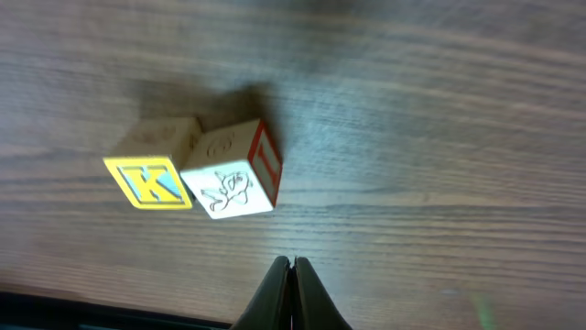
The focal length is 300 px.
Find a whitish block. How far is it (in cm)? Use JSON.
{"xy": [233, 183], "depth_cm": 11.9}
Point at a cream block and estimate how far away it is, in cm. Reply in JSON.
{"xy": [150, 174], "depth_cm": 12.0}
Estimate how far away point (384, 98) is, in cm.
12.0
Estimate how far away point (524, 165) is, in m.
0.13
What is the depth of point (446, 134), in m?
0.13
